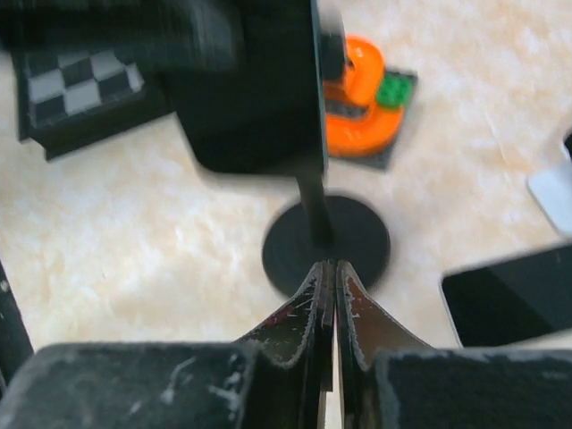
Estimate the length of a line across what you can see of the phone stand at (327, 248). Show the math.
Physical size ≈ 11.0 cm
Endpoints: (274, 220), (379, 277)
Size in the image = sqrt((379 - 274)^2 + (277 - 220)^2) = 119 px
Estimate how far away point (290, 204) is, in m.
0.376
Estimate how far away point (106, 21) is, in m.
0.135
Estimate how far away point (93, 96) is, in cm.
41.3
